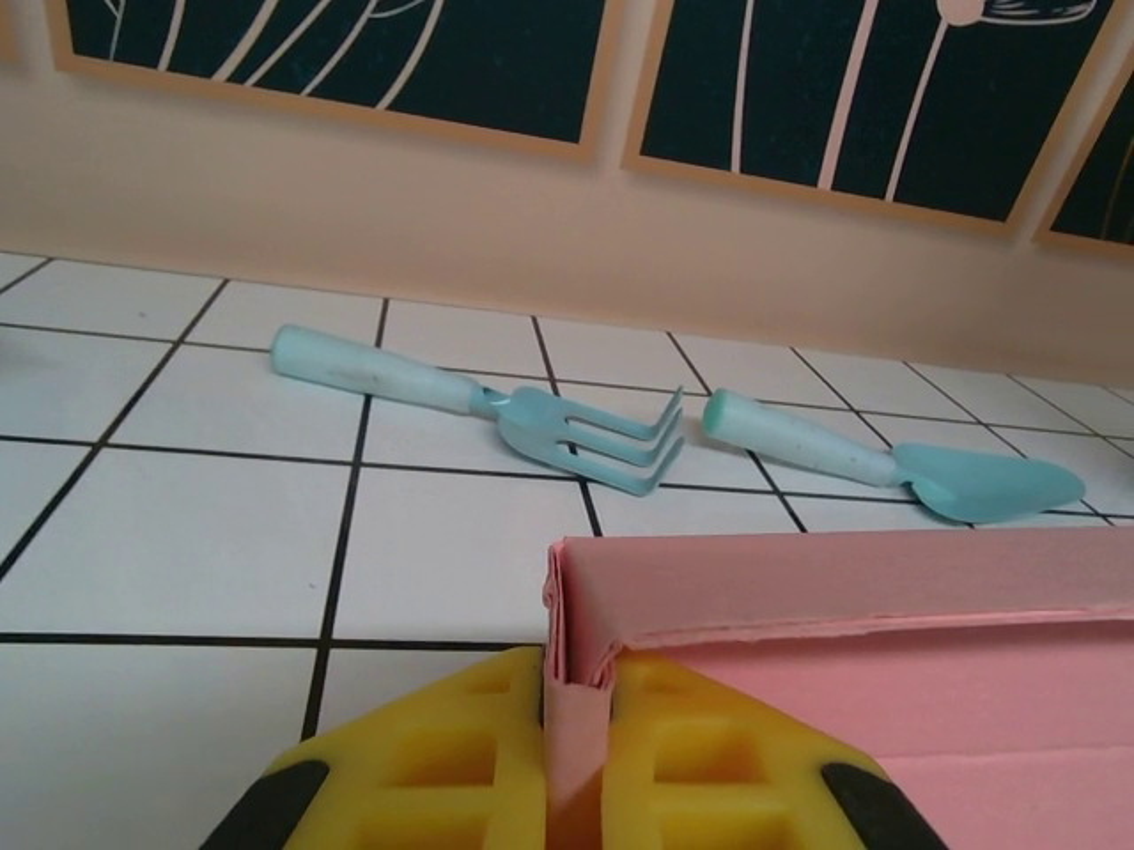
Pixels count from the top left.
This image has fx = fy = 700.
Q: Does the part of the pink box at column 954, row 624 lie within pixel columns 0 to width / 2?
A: No
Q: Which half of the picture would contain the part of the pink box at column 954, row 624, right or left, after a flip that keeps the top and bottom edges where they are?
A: Left
